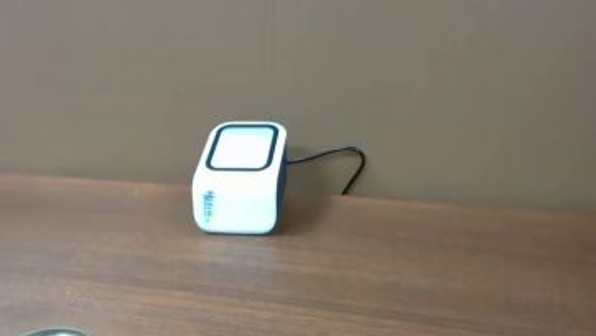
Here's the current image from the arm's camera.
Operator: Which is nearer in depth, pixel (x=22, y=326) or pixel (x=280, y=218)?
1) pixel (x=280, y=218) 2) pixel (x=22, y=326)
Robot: 2) pixel (x=22, y=326)
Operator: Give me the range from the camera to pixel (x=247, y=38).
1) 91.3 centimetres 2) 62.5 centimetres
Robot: 2) 62.5 centimetres
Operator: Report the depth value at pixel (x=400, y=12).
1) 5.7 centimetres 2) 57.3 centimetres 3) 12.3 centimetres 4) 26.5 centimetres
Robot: 2) 57.3 centimetres
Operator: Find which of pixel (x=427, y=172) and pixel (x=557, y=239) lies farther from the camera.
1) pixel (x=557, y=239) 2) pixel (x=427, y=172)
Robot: 2) pixel (x=427, y=172)
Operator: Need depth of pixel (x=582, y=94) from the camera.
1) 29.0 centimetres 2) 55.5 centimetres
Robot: 2) 55.5 centimetres
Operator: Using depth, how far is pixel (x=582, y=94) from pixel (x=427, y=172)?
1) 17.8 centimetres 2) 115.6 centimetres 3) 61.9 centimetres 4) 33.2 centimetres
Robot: 1) 17.8 centimetres
